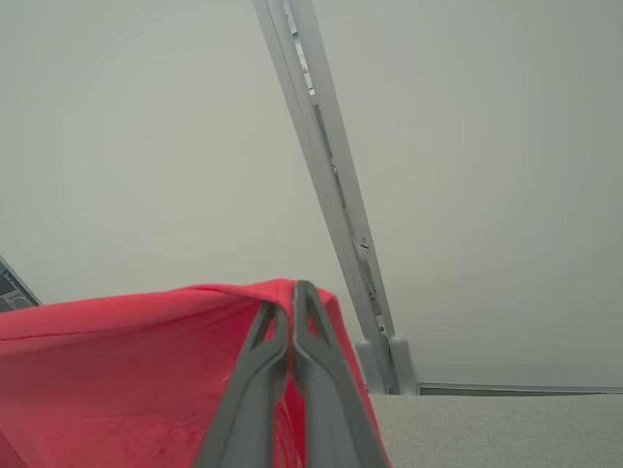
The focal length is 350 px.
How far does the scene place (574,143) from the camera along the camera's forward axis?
0.392m

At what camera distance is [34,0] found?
15.51 inches

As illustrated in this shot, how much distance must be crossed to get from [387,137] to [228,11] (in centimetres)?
22.7

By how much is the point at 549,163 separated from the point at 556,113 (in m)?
0.057

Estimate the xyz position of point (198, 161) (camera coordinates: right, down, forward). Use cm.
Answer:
(-15.9, -10.0, 48.5)

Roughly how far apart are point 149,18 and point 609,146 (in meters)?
0.525

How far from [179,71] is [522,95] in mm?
385

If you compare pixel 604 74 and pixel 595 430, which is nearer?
pixel 604 74

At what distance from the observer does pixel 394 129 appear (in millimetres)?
421

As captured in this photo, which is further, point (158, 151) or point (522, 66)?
point (158, 151)

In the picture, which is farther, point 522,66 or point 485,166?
point 485,166

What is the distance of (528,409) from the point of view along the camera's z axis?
46.3cm

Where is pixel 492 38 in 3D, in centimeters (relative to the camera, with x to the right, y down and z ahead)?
(17.7, -19.1, 35.5)

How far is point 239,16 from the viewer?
1.245ft

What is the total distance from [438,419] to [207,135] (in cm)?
48.0

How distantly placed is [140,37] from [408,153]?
0.348 meters

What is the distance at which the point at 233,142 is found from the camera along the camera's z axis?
1.516ft

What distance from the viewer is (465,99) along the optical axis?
390 mm

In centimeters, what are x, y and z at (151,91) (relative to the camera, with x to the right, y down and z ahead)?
(-20.5, -18.2, 43.8)

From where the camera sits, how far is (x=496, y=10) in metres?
0.342

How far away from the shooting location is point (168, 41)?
402 millimetres
